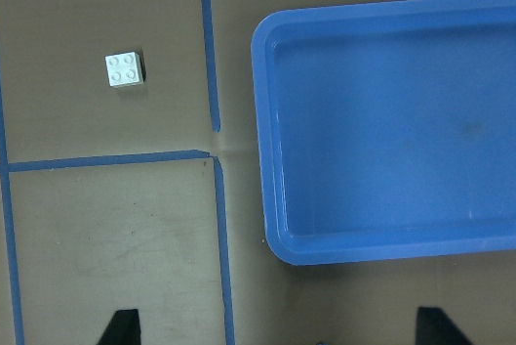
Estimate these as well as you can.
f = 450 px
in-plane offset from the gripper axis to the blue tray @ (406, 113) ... right by 0.161 meters / up by 0.059 meters
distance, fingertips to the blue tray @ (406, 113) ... 0.385 meters
